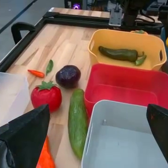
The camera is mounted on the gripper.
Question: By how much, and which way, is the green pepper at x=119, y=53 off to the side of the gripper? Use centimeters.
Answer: right by 9.9

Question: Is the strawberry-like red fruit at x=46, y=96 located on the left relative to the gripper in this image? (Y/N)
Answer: Y

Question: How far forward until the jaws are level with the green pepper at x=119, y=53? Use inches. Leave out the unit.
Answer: 15.5

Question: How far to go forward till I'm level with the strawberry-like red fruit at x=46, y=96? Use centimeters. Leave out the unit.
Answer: 19.2

